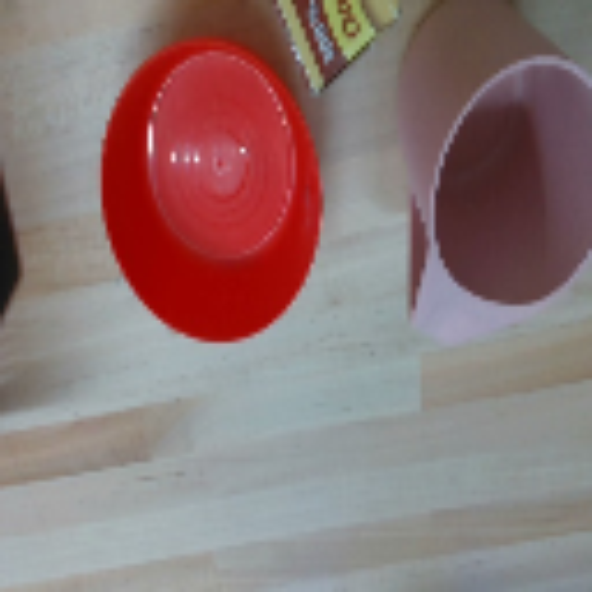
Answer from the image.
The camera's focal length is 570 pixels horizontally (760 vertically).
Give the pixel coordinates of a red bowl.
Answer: (215, 187)
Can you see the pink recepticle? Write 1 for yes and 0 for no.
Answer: 1
